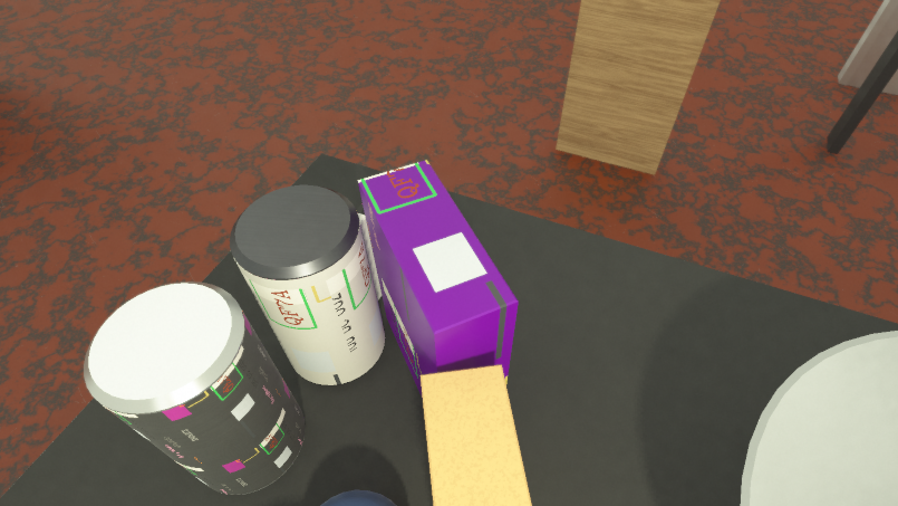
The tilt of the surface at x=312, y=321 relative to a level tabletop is 90°.
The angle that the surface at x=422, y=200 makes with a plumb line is 90°.
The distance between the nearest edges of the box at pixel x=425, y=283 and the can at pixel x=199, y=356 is 7.2 centimetres.
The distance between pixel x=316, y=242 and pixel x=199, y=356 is 7.4 centimetres.
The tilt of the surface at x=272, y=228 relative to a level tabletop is 0°.
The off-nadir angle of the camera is 40°.
